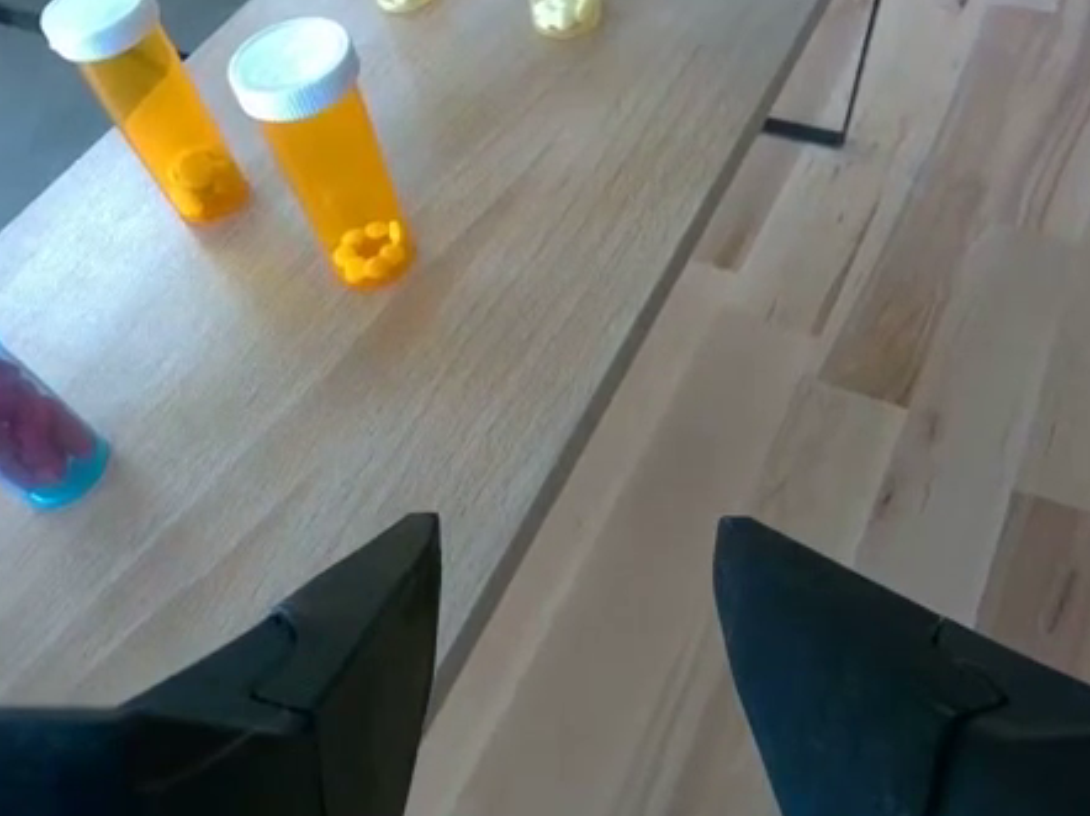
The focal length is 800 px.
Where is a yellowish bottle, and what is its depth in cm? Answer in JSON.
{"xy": [107, 38], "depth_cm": 18.5}
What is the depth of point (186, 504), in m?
0.18
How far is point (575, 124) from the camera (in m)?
0.23
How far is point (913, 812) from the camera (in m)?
0.07
